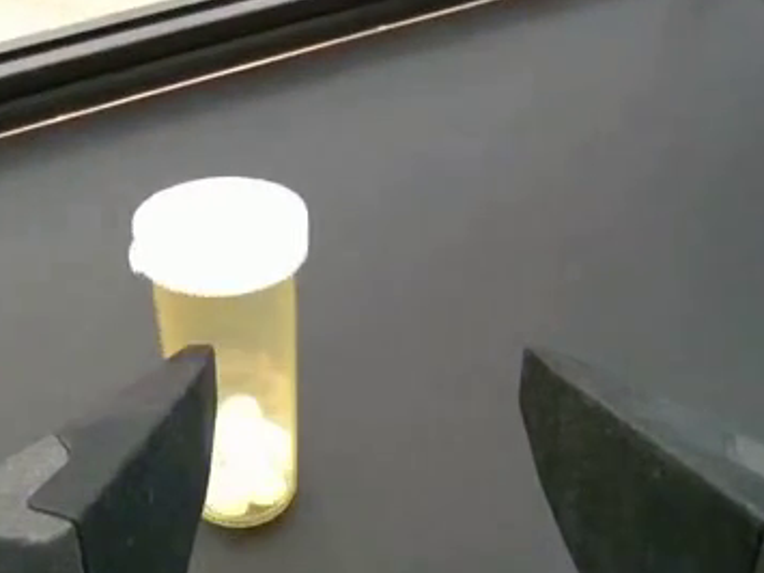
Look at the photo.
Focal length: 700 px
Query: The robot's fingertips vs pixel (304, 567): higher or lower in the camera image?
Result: higher
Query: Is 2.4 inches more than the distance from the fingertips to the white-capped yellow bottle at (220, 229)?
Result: yep
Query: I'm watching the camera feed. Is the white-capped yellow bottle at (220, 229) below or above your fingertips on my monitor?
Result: above
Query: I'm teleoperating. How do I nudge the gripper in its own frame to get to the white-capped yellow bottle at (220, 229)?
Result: 0.9 inches to the left, 0.8 inches up, 0.6 inches forward
